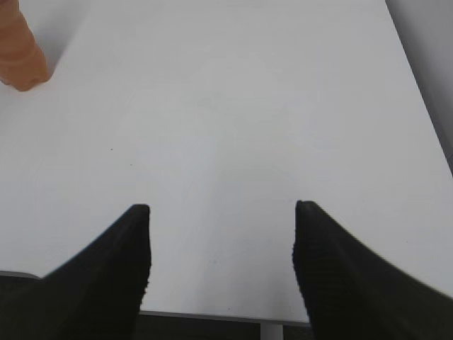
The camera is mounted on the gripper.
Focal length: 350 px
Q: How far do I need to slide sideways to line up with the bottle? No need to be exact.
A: left: 23 cm
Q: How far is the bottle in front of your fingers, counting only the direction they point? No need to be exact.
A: around 34 cm
